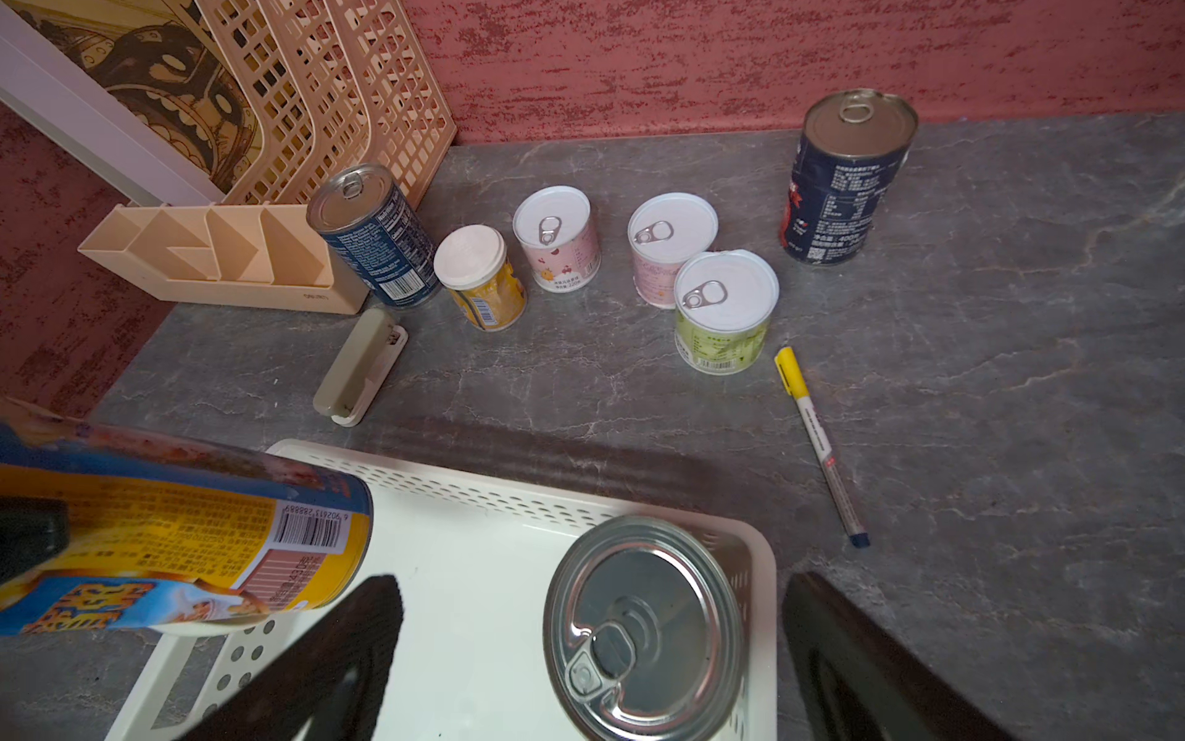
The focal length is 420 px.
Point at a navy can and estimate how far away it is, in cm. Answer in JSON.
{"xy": [846, 180], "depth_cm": 30.6}
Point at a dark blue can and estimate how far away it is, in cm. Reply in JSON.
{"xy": [372, 236], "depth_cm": 37.8}
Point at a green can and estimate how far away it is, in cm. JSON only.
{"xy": [724, 307], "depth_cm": 30.9}
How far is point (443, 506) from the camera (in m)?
0.338
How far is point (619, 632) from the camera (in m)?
0.182
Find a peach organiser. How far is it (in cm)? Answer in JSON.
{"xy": [212, 257], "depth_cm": 49.2}
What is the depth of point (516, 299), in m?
0.404
